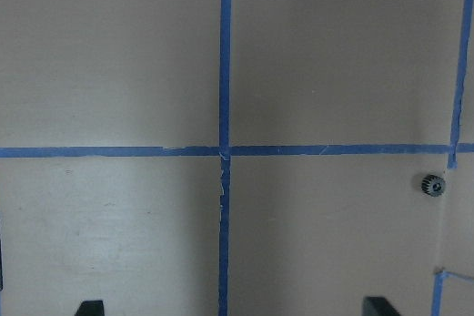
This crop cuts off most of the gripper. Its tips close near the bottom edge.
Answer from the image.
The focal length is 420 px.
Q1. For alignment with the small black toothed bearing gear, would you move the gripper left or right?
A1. Right

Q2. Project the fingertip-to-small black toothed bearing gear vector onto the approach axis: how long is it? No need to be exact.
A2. 29 cm

